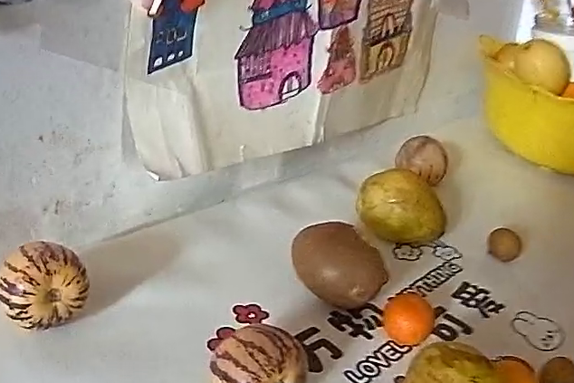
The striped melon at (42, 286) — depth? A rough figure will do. 0.37 m
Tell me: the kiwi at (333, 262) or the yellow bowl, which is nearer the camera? The kiwi
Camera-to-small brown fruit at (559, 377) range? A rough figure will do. 0.37 m
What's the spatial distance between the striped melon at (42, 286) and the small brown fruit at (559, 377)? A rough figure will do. 0.31 m
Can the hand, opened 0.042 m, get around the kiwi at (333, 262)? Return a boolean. False
